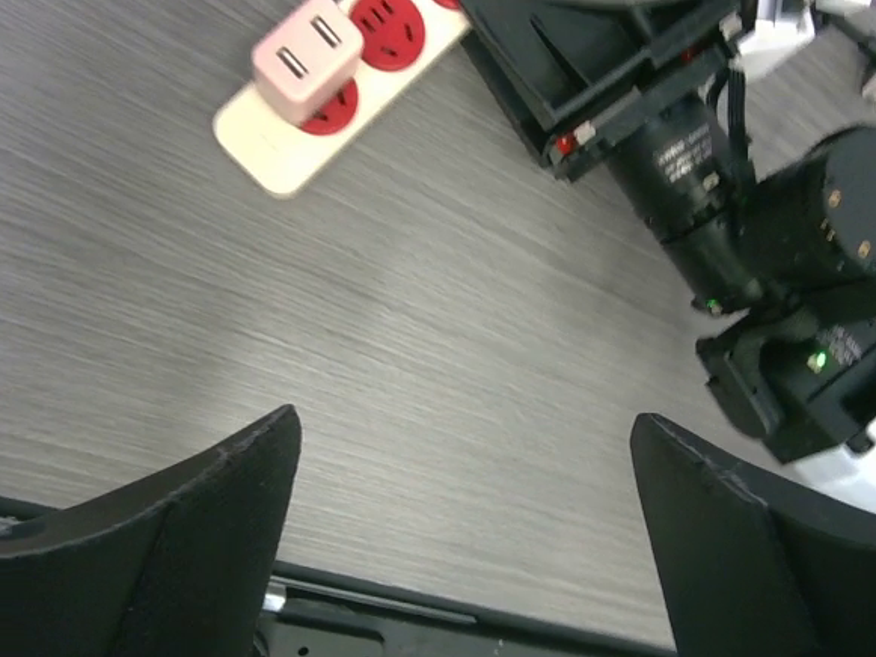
### For the slowest grab of the power strip, should the gripper parked at the left or right edge of the picture be used?
right

### Which direction, right or left, do you sweep the power strip to get it closer to the gripper, as the camera sees it?
right

